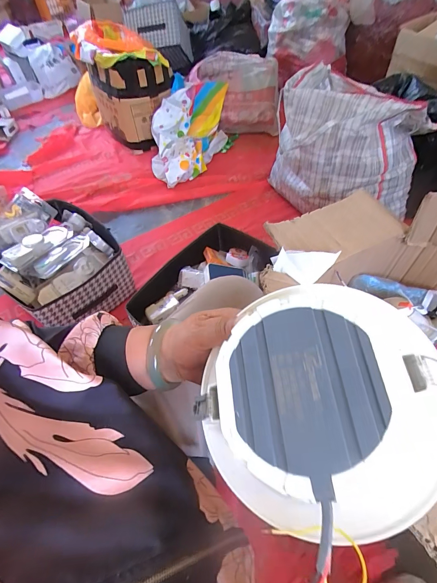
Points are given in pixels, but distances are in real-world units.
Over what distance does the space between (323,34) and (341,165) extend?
3.605ft

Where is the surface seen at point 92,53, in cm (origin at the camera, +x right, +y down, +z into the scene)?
(-59.7, -112.8, 148.8)

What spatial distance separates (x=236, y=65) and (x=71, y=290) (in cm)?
149.9

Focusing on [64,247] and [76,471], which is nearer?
[76,471]

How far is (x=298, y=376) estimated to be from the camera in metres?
0.18

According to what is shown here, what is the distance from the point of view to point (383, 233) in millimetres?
690

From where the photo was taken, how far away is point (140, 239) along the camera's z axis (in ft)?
4.09

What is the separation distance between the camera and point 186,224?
130.5 centimetres

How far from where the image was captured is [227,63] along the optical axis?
1629mm

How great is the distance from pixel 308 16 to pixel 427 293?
1546 millimetres

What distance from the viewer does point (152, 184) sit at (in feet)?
4.90

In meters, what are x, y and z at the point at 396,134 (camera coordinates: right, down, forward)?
(0.525, -0.462, 0.928)

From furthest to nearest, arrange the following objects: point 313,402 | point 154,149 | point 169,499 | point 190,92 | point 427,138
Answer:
point 154,149, point 190,92, point 427,138, point 169,499, point 313,402

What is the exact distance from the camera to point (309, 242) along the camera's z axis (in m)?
0.69

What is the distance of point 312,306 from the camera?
7.85 inches

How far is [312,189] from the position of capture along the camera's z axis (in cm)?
104.9

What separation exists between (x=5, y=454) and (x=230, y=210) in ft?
4.14

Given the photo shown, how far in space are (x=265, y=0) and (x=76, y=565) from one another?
2.51m

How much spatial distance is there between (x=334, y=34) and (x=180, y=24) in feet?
3.87

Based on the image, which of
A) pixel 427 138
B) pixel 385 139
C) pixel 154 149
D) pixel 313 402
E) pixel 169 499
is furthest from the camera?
pixel 154 149

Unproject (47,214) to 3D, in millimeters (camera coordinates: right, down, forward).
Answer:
(-611, -276, 1125)

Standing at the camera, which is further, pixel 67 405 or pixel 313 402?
pixel 67 405

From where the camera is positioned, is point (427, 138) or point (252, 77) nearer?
point (427, 138)
